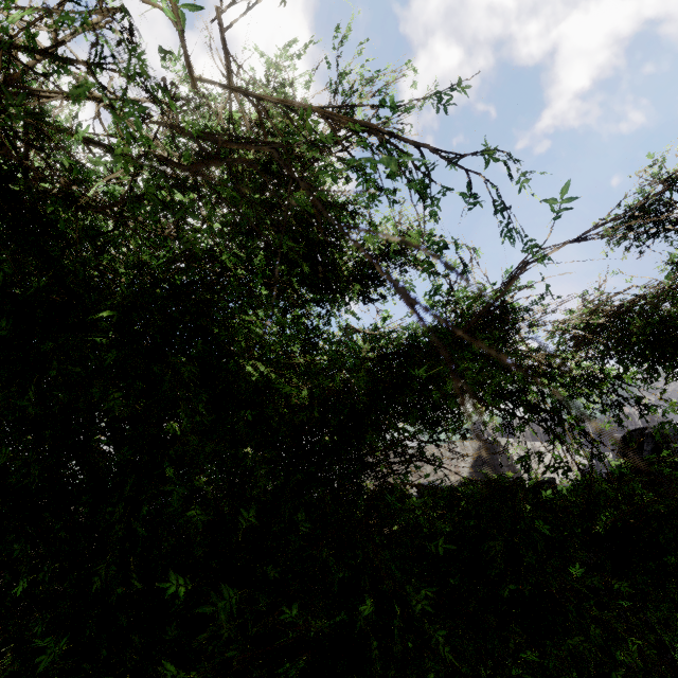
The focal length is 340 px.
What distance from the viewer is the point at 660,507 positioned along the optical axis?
287 cm

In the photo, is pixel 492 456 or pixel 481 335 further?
pixel 492 456

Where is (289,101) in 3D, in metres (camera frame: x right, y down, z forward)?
(-0.21, -0.99, 1.42)

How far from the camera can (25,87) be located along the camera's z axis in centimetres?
127

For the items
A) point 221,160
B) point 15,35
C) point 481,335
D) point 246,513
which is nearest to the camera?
point 221,160

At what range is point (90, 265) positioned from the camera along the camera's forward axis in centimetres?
213

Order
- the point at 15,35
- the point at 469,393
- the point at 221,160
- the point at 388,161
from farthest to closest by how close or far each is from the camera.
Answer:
the point at 15,35 > the point at 221,160 > the point at 388,161 > the point at 469,393

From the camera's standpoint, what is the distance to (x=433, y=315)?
1.15ft

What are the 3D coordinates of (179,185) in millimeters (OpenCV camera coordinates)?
(-643, -618, 1368)

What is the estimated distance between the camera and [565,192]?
2057 millimetres

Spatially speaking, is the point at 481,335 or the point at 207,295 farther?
the point at 207,295

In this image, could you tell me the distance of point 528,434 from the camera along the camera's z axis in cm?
4744

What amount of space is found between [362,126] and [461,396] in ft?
4.97

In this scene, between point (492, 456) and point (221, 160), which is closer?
point (221, 160)

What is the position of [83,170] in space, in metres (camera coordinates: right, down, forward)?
(-1.29, -0.85, 1.70)

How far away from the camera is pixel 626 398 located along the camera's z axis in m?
3.29

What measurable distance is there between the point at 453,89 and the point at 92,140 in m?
1.78

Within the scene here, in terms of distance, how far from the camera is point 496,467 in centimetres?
2619

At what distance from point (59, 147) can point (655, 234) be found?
28.6ft

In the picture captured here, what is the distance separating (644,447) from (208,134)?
12.2m

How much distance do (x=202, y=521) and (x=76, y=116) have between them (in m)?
4.38

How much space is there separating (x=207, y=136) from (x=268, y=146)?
366mm

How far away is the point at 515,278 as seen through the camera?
7.78 feet
